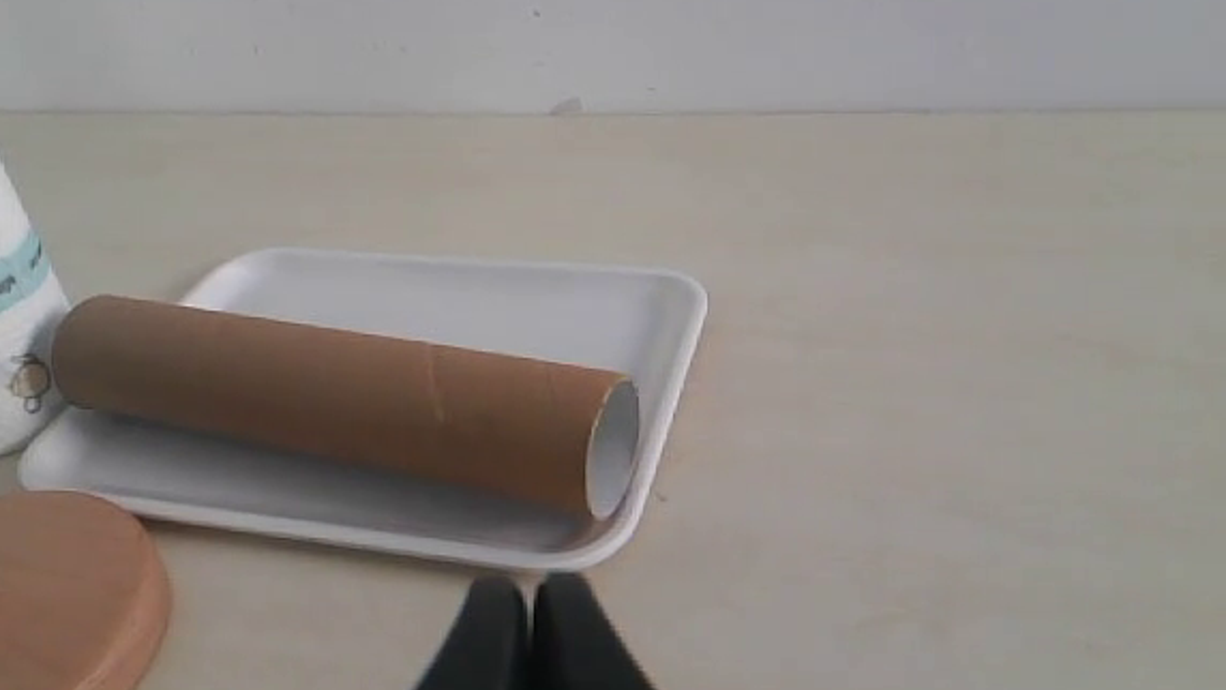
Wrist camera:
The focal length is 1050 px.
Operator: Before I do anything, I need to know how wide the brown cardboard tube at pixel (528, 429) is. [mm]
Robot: approximately 48mm
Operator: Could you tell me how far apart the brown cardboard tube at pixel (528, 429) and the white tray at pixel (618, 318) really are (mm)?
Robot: approximately 151mm
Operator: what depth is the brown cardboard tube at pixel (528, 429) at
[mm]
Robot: approximately 356mm
